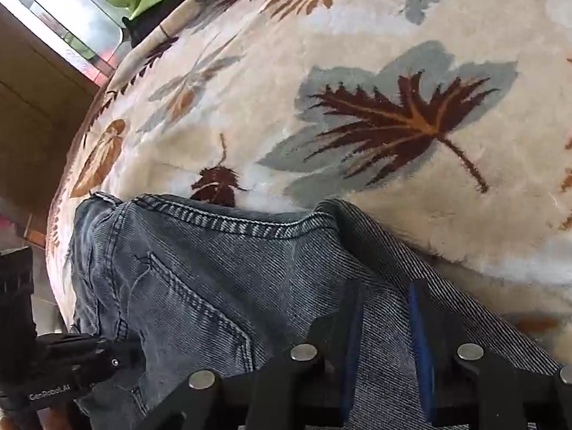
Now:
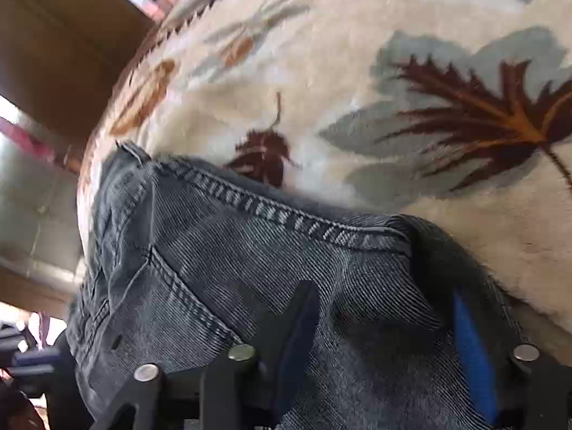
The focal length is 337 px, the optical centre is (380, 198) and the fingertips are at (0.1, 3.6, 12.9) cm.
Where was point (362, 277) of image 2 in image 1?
[306, 254]
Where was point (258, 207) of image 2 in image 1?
[222, 224]
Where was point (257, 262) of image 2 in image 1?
[227, 269]
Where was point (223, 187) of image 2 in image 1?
[192, 212]
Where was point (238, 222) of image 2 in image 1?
[207, 239]
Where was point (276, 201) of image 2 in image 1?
[236, 217]
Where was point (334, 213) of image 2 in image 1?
[281, 217]
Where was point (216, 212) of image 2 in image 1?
[189, 233]
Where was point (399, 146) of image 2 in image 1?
[324, 159]
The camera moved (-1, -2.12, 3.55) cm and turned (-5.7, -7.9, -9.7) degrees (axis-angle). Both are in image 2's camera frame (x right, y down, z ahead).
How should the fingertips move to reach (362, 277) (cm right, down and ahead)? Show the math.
Match in image 1: (306, 254)
Lens distortion: small
Without the rotation = (306, 254) rotated by (5.7, 7.9, 9.7) degrees = (349, 210)
Parallax in y = 210 - 277 = -67 px
Pixels from centre = 210 - 198 = 12 px
Depth = (focal length * move down - pixels from centre * move ahead) / parallax = (337 * (-2.12) - 12 * 3.55) / (-67) = (-714.44 - 42.6) / (-67) = -757.04 / (-67) = 11.3 cm
Right of the camera = (x - centre x) * depth / focal length = (362 - 380) * 11.3 / 337 = -0.6 cm
Down from the camera = (y - centre y) * depth / focal length = (277 - 198) * 11.3 / 337 = 2.6 cm
From the fingertips = (right, down, depth) - fingertips = (-0.6, 2.6, 11.3) - (0.1, 3.6, 12.9) = (-0.7, -1.0, -1.6) cm
If I closed now, would that point be between the fingertips? maybe
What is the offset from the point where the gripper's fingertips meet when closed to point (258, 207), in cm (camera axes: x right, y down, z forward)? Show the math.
Match in image 1: (222, 224)
Lens distortion: large, but it mostly cancels out here
Without the rotation = (222, 224) rotated by (5.7, 7.9, 9.7) degrees = (276, 168)
Parallax in y = 168 - 207 = -39 px
Pixels from centre = 168 - 198 = -30 px
Depth = (focal length * move down - pixels from centre * move ahead) / parallax = (337 * (-2.12) - (-30) * 3.55) / (-39) = (-714.44 - (-106.5)) / (-39) = -607.94 / (-39) = 15.6 cm
Right of the camera: about -5.9 cm
Down from the camera: about 0.4 cm
From the fingertips = (right, down, depth) - fingertips = (-5.9, 0.4, 15.6) - (0.1, 3.6, 12.9) = (-6.0, -3.2, 2.7) cm
If I closed now, would that point be between the fingertips? no
